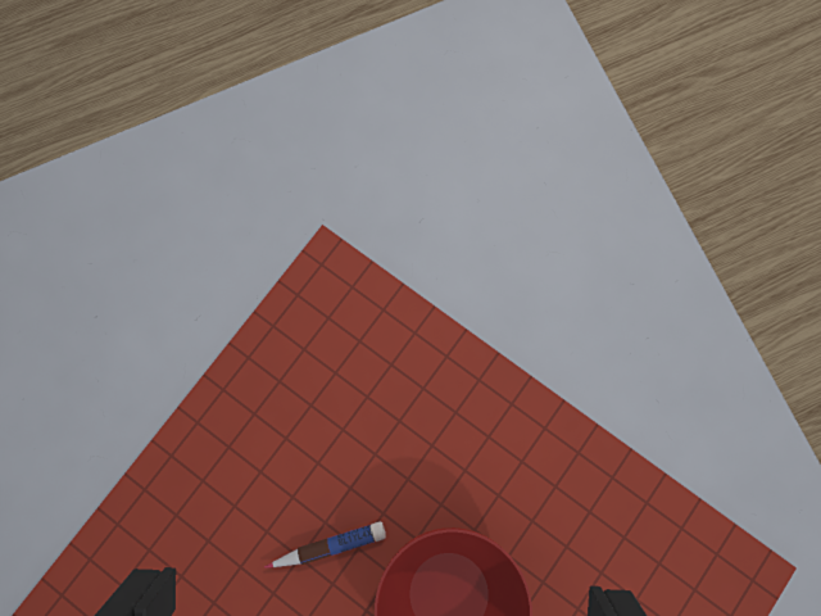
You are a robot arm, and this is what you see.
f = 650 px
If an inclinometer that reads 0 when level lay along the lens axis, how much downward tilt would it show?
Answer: Roughly 80°
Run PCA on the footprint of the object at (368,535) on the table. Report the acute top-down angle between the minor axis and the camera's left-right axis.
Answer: Roughly 72°
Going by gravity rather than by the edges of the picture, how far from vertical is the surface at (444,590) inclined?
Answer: Roughly 90°
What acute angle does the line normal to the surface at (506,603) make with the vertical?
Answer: Roughly 52°
